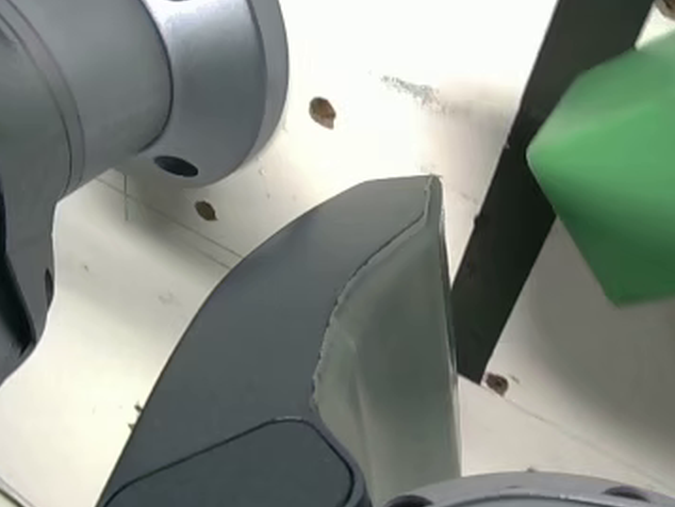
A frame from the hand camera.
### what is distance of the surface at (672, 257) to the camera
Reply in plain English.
From the lens, the surface at (672, 257) is about 13.4 centimeters away.

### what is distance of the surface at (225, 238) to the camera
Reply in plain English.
From the lens, the surface at (225, 238) is about 26.6 centimeters away.

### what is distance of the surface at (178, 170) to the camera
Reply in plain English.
From the lens, the surface at (178, 170) is about 23.3 centimeters away.

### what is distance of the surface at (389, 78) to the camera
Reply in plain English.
From the lens, the surface at (389, 78) is about 19.4 centimeters away.

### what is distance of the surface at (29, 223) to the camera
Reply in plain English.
From the lens, the surface at (29, 223) is about 17.6 centimeters away.

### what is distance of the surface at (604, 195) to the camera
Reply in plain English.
From the lens, the surface at (604, 195) is about 13.5 centimeters away.

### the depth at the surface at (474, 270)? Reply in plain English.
The camera is separated from the surface at (474, 270) by 21.6 centimeters.

